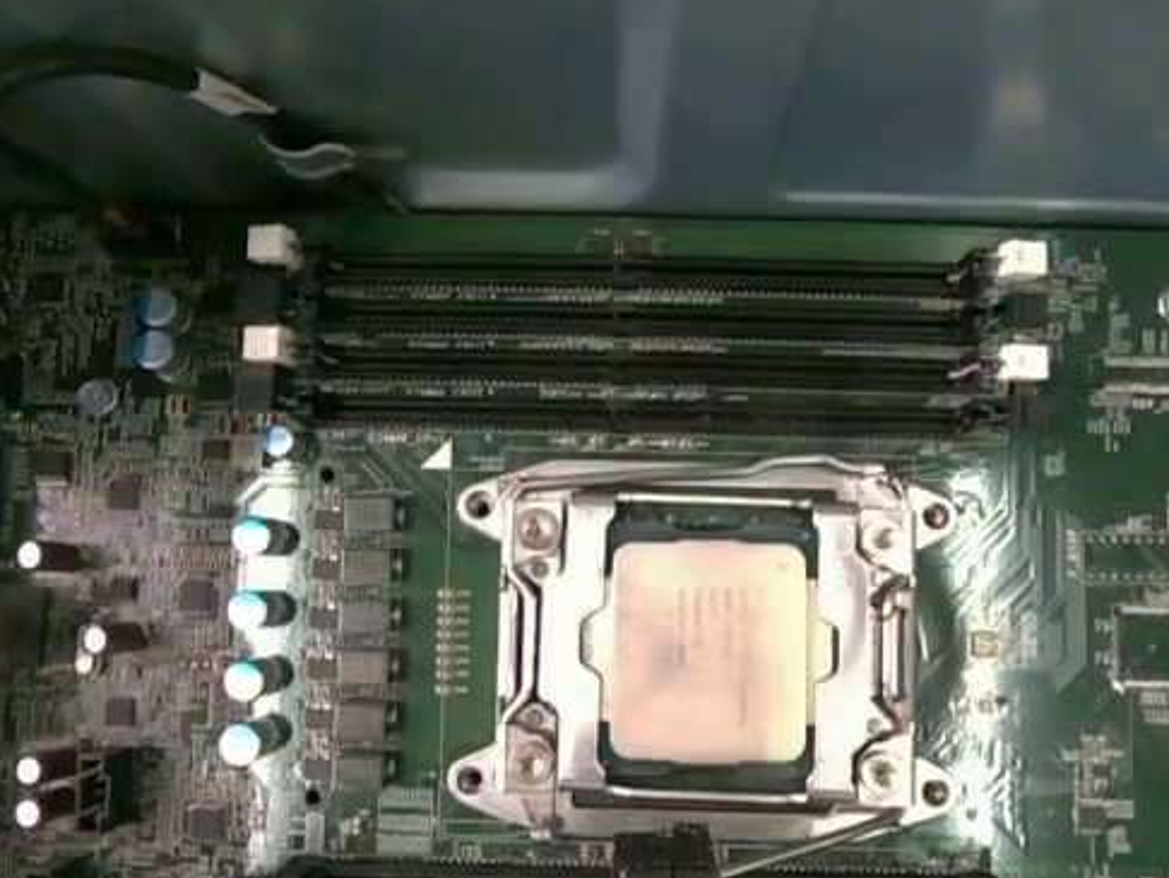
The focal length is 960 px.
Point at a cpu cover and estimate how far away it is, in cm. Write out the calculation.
Pixel: (891, 638)
Endpoints: (498, 647), (914, 654)
Apparent size = √((914 - 498)² + (654 - 647)²) = 416 px
Actual size ≈ 8.3 cm
Depth = focal length × actual size / apparent size = 960 × 8.3 / 416 = 19.2 cm
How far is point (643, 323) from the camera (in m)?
0.198
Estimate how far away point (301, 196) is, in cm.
20.0
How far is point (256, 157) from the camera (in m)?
0.184
